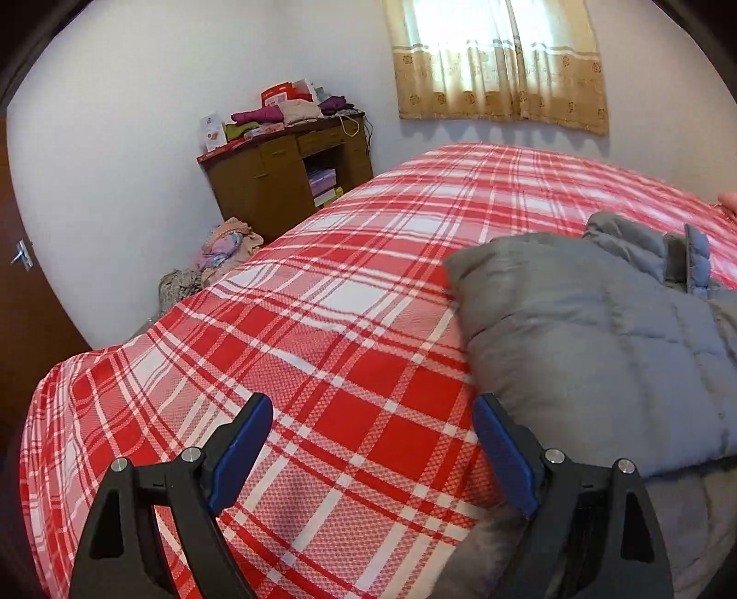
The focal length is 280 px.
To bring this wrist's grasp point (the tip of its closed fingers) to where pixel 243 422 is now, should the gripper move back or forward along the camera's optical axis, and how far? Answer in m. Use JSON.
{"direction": "back", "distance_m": 0.042}

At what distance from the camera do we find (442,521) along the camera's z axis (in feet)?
0.39

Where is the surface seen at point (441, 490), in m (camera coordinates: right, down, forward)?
(0.038, 0.093, 0.131)

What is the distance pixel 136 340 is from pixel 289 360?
0.25 m

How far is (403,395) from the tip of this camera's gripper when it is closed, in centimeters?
5.9

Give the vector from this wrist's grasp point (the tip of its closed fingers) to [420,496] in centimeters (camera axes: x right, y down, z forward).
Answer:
(2.6, 6.1, 0.0)

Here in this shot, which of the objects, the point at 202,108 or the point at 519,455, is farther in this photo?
the point at 202,108

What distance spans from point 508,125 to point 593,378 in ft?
6.93

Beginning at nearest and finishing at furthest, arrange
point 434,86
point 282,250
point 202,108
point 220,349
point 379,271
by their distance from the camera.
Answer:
point 220,349
point 379,271
point 282,250
point 202,108
point 434,86

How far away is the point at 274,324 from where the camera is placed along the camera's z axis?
0.834 ft

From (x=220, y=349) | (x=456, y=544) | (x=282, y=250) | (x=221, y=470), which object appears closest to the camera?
(x=221, y=470)

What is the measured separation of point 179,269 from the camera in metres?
1.52

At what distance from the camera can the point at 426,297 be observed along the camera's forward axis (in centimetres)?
25.5

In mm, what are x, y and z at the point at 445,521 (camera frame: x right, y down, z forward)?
(38, 106, 117)

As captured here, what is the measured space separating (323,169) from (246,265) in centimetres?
173.5

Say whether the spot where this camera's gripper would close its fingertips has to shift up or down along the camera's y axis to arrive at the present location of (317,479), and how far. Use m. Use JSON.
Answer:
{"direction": "down", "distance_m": 0.059}

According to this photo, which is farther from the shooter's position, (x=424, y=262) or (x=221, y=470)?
(x=424, y=262)

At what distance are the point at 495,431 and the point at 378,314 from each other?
16.7cm

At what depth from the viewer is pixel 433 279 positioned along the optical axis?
0.903 feet

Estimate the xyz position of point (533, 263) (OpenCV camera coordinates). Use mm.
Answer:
(130, -43, 202)

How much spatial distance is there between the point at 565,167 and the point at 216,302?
36.88 inches

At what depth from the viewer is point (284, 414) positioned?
18.2cm

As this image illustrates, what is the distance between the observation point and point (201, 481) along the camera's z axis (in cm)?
6.2

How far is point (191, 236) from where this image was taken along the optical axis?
1.53 metres

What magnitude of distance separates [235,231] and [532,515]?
1.72 meters

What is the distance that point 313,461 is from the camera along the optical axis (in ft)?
0.51

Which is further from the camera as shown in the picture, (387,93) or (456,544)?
(387,93)
